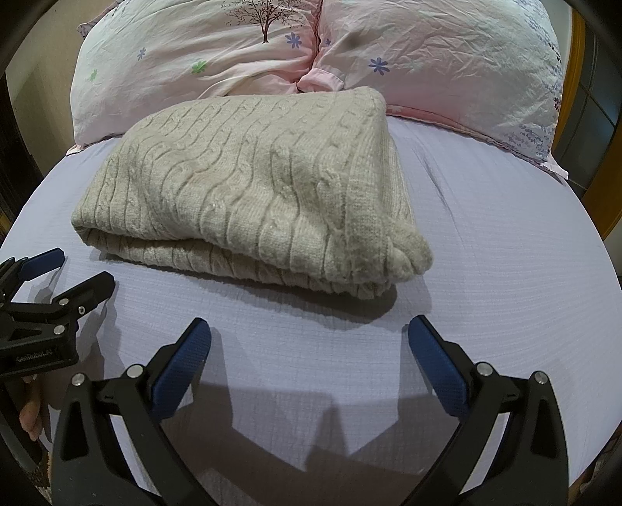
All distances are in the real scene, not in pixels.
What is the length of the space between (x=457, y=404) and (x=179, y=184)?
0.152 meters

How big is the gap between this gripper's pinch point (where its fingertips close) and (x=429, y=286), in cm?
7.8

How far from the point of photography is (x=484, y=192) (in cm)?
18.8

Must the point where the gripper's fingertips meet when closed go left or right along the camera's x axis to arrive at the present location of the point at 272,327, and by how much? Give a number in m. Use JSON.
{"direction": "left", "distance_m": 0.022}

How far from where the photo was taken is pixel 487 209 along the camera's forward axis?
0.176 m

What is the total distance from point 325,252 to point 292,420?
0.087m

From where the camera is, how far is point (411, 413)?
9.9 cm

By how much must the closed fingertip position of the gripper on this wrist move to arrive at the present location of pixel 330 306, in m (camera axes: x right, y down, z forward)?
(0.010, -0.008, 0.004)

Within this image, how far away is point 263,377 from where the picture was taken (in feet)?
0.370

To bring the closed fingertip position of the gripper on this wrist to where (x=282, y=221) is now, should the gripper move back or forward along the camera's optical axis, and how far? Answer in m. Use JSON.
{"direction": "back", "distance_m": 0.032}

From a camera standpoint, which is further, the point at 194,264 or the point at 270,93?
the point at 270,93

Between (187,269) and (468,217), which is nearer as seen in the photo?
(187,269)

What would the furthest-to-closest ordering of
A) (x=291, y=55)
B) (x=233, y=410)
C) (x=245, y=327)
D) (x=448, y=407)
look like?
(x=291, y=55) → (x=245, y=327) → (x=233, y=410) → (x=448, y=407)

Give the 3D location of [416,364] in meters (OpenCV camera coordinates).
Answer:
(0.059, 0.060, 0.114)

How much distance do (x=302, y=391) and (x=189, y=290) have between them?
9.2cm

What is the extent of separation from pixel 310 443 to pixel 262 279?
9.3cm

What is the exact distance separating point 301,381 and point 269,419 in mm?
27

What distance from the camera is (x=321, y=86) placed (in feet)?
0.831

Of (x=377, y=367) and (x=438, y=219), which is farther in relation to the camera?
(x=438, y=219)

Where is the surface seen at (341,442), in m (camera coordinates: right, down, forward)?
(0.016, 0.094, 0.093)

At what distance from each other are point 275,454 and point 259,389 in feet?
0.124

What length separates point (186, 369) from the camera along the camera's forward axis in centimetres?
8.4

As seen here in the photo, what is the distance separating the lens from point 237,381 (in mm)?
111

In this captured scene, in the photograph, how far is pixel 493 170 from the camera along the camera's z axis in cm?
21.2

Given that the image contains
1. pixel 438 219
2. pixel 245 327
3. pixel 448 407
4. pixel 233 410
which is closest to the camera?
pixel 448 407

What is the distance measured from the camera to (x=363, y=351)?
120 mm

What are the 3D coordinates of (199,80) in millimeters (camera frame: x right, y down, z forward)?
(-150, -237, 234)
